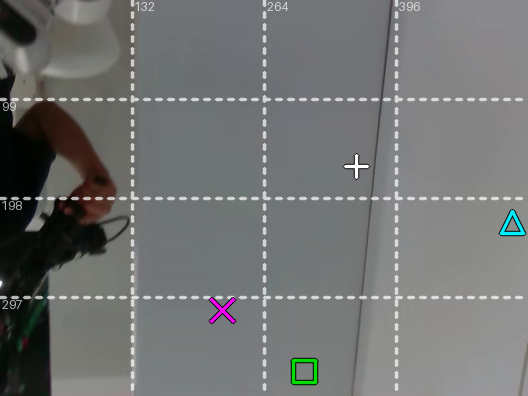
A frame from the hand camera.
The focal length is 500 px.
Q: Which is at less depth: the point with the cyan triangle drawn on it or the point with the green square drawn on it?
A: The point with the cyan triangle drawn on it is in front.
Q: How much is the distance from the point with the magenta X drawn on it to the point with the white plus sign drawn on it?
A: 32.6cm
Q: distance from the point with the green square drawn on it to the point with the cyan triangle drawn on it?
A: About 48.2cm apart.
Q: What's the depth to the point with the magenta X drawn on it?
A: Around 83.3cm.
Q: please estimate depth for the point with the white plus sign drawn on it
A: Roughly 83.4cm.
